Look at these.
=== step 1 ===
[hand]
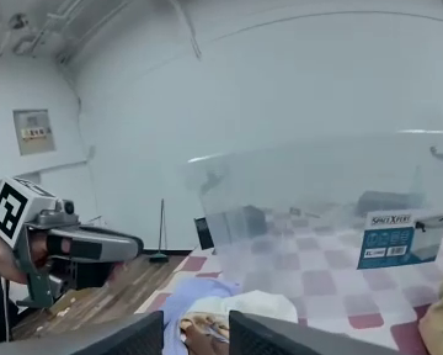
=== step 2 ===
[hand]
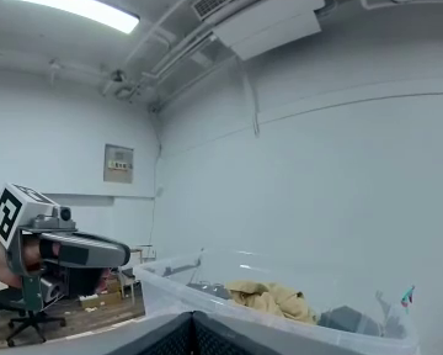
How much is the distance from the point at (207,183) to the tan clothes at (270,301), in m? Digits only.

1.92

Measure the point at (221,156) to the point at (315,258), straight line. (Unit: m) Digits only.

1.47

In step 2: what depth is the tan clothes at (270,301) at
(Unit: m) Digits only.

0.43

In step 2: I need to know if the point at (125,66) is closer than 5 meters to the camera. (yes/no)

Yes.

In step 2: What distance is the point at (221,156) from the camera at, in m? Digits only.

2.25

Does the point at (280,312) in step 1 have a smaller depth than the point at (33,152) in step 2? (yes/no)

Yes.

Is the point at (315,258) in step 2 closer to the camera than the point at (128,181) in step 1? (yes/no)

Yes.

